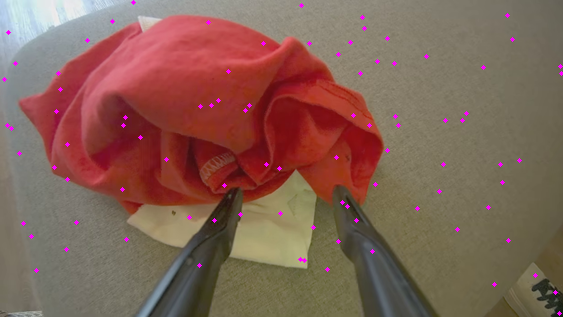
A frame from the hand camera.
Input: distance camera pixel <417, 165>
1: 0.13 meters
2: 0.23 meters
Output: 2
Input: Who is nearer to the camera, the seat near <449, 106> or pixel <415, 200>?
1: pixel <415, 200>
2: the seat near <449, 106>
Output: 1
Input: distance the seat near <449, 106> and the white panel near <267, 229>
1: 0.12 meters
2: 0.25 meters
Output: 2
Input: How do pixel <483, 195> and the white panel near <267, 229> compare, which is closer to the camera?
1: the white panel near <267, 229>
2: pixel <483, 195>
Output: 1
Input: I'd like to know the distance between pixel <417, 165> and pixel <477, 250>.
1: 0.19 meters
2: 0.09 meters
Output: 2
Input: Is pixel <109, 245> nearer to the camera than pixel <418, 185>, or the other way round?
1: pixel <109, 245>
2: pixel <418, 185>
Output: 1
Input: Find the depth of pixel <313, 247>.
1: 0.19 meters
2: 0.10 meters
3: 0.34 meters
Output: 1
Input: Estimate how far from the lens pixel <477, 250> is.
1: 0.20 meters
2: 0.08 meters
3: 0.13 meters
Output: 1
